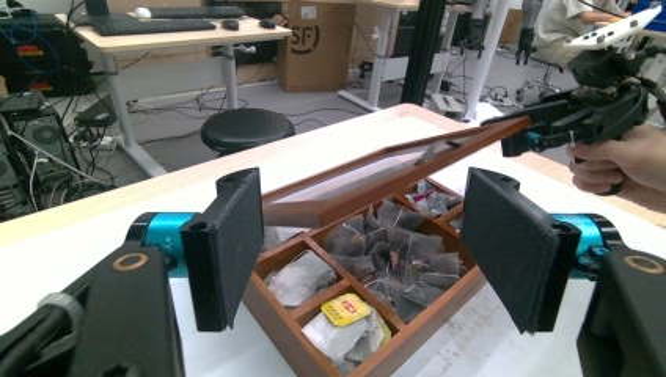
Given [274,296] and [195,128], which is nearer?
[274,296]

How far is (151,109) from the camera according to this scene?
2.234m

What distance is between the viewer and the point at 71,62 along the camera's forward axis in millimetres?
2173

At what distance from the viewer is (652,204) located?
1.088 ft

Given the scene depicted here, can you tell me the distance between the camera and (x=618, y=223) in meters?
0.486

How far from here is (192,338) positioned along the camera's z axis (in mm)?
282

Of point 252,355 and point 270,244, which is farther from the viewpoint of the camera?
point 270,244

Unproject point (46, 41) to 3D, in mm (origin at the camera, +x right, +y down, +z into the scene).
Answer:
(-1731, -881, 2048)

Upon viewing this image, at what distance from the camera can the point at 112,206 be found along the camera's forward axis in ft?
1.359

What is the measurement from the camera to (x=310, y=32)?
249.6 cm

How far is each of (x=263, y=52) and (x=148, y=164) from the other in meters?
1.515

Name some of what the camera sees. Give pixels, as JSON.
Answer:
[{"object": "lid", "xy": [377, 176]}]

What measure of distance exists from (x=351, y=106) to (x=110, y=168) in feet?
5.407

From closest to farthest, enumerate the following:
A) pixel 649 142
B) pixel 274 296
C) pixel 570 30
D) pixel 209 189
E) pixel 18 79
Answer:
pixel 274 296 → pixel 649 142 → pixel 209 189 → pixel 18 79 → pixel 570 30

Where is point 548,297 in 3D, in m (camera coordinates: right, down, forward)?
(0.048, 0.024, 0.074)

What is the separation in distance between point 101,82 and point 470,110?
2622mm

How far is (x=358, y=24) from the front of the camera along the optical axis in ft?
8.582

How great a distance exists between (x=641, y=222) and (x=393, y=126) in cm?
42.8
